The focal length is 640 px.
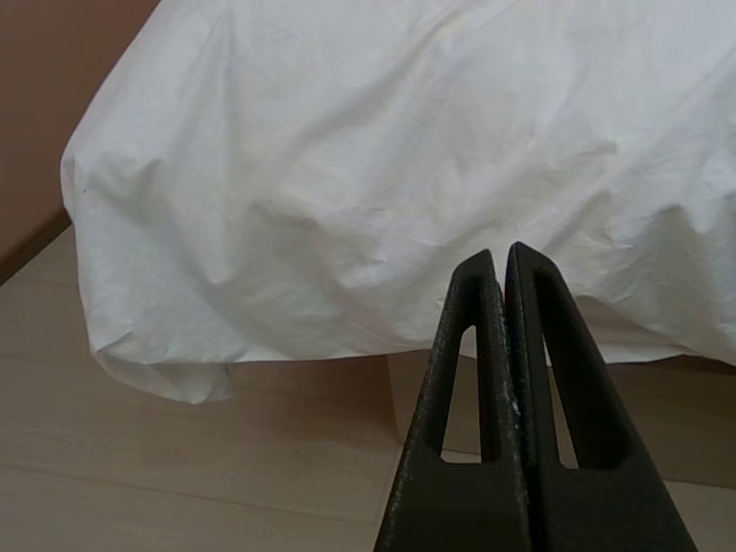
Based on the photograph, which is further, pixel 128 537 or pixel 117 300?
pixel 128 537

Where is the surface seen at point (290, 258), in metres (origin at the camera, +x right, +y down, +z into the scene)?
(-0.065, -0.015, 0.573)

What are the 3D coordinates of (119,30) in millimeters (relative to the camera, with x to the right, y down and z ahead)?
(-586, -584, 1630)

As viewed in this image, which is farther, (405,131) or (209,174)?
(209,174)

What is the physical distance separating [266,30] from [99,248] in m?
0.231

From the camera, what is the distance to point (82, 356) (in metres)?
1.160

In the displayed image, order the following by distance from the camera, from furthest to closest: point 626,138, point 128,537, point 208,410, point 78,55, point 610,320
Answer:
point 78,55 > point 208,410 > point 128,537 > point 610,320 > point 626,138

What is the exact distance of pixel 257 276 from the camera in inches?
23.23

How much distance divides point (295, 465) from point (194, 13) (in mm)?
603

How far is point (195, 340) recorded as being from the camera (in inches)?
24.56

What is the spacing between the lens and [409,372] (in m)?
0.824

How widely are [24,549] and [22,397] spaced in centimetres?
29.4

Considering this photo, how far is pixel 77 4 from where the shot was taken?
1503mm

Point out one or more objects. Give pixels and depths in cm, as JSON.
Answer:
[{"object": "floor", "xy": [110, 486], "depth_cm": 94.2}]

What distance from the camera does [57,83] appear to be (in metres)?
1.469

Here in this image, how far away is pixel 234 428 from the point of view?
39.13 inches

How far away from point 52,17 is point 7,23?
120 mm

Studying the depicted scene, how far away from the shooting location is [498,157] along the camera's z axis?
19.49 inches
